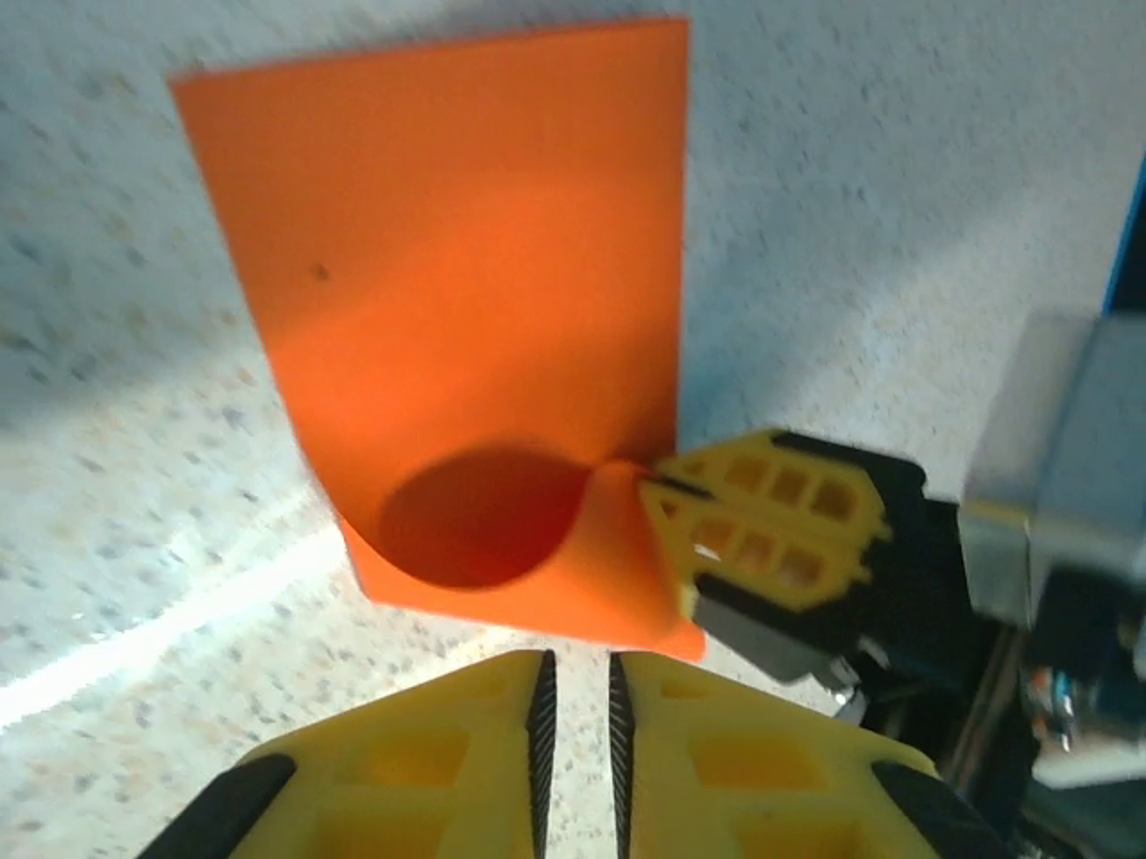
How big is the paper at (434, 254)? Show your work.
True size ≈ 11.8 cm
Opposite edges: (429, 45), (445, 614)
Apparent size = √((445 − 429)² + (614 − 45)²) = 569 px
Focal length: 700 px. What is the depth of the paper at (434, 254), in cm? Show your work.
Distance from the camera = focal length × true size / apparent size = 700 × 11.8 / 569 = 14.5 cm
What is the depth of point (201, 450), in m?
0.116
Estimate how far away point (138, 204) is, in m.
0.100
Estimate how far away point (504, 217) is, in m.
0.142
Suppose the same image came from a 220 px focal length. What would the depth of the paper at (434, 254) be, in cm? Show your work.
Distance from the camera = focal length × true size / apparent size = 220 × 11.8 / 569 = 4.6 cm
